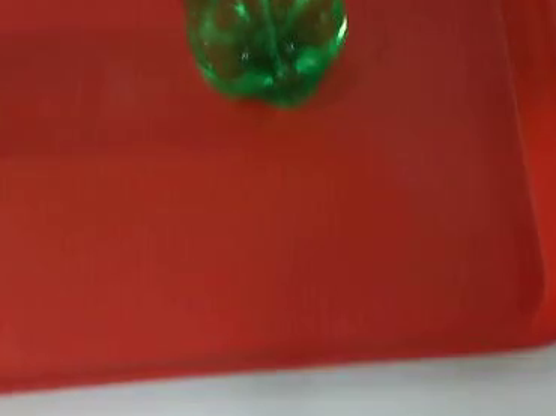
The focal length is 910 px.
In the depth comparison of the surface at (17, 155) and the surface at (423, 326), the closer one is the surface at (423, 326).
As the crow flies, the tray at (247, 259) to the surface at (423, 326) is 7 cm.
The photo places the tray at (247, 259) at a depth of 35 cm.
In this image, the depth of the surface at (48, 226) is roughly 36 cm.
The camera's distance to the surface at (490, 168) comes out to 35 cm.
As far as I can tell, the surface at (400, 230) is 34 cm from the camera.
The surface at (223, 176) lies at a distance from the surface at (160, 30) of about 8 cm.
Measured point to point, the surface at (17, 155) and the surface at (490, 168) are 19 cm apart.
